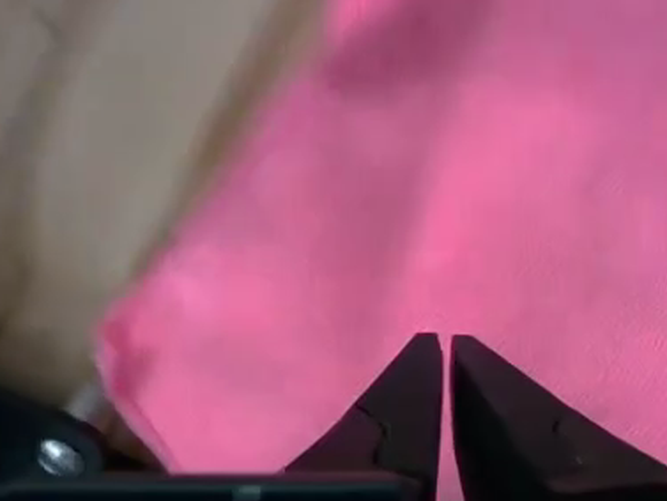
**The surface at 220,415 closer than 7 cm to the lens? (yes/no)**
No.

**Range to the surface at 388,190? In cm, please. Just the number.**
15.2

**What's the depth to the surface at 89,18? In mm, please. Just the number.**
141

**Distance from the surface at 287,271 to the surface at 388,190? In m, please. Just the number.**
0.036

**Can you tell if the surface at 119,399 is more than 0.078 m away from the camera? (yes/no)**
Yes.

